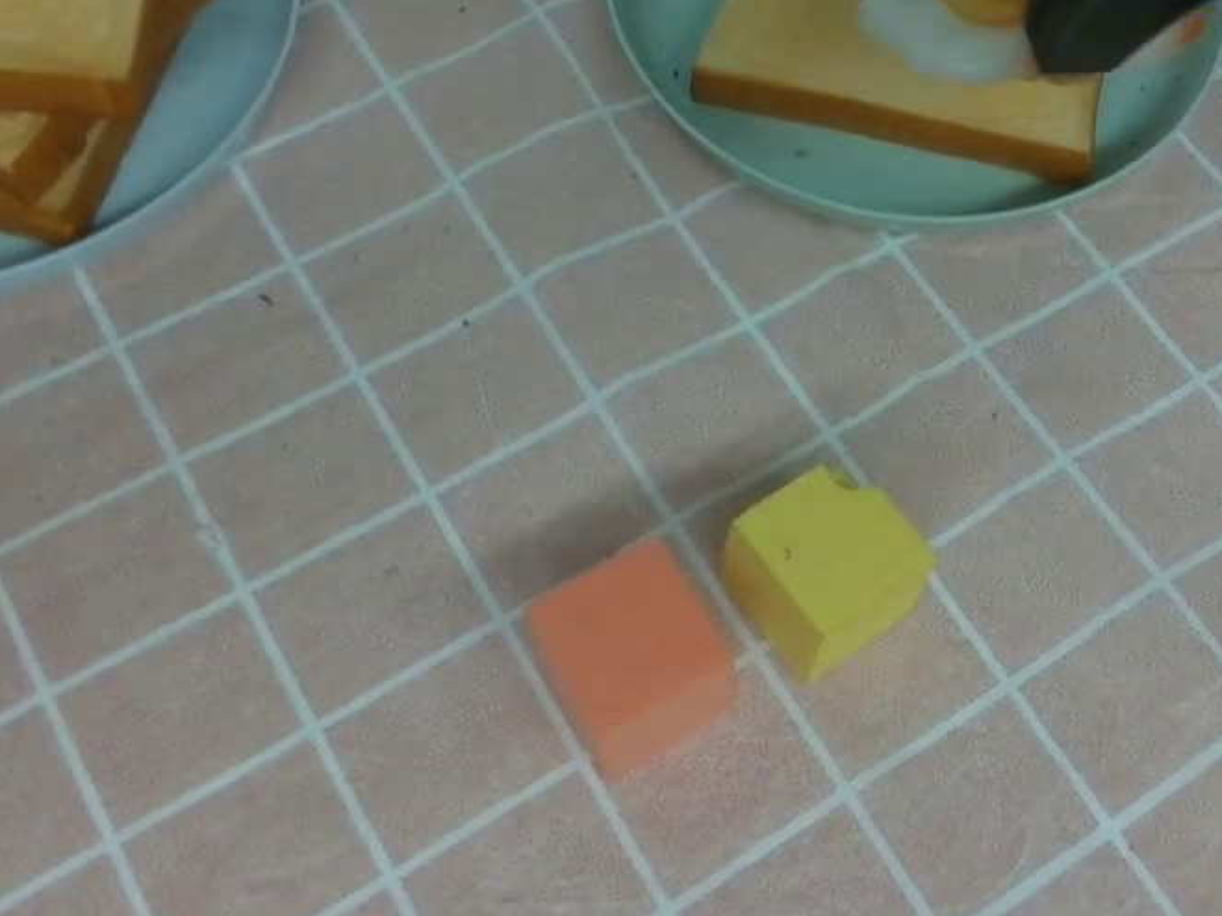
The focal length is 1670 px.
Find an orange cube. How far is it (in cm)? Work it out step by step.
Pixel: (629, 644)
Opposite edges: (558, 698), (710, 616)
Span in pixels = √((710 − 558)² + (698 − 616)²) = 173 px
Actual span ≈ 3.8 cm
Depth = focal length × actual span ÷ span in pixels = 1670 × 3.8 ÷ 173 = 36.7 cm
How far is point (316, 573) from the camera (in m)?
0.422
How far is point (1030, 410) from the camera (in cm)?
46.2
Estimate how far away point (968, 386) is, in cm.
46.5
